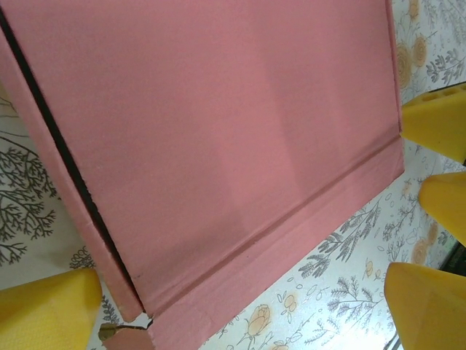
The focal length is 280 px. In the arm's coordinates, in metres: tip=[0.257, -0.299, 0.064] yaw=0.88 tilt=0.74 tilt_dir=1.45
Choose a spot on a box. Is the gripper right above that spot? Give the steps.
Box: at (218, 124)
Going straight down, the gripper lands at: (209, 262)
Error right in the image ≈ 0.005 m
Error up in the image ≈ 0.052 m
Image right, in the arm's axes = (cos(yaw), sin(yaw)) = (cos(0.88), sin(0.88)) = (0.637, 0.771)
Image up, in the arm's axes = (-sin(yaw), cos(yaw)) = (-0.771, 0.637)
Move = error right × image right + error up × image up = 0.005 × (0.637, 0.771) + 0.052 × (-0.771, 0.637) = (-0.037, 0.037) m
Goal = tip + move = (0.257, -0.299) + (-0.037, 0.037) = (0.220, -0.262) m
Length of the move = √((-0.037)² + 0.037²) = 0.052 m
Lined up (within 0.02 m)? 0.052 ≥ 0.02, so no
